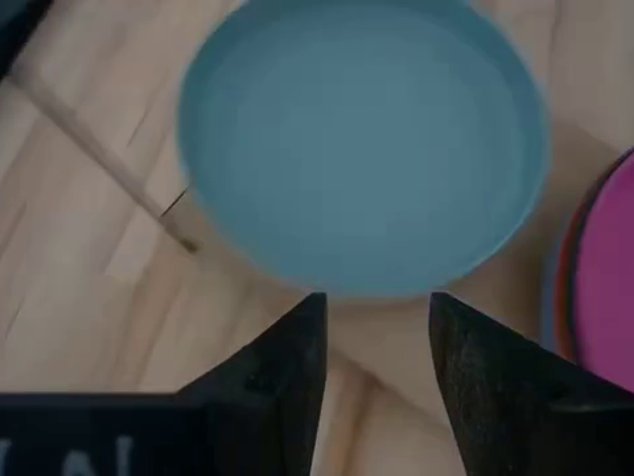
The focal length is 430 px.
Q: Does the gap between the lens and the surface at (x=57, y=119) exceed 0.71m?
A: no
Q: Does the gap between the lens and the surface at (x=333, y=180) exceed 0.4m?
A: no
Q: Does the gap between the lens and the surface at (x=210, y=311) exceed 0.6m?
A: no
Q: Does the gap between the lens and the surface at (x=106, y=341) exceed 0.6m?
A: no
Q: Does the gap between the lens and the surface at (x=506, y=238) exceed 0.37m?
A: no
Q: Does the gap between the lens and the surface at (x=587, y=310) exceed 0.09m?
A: yes
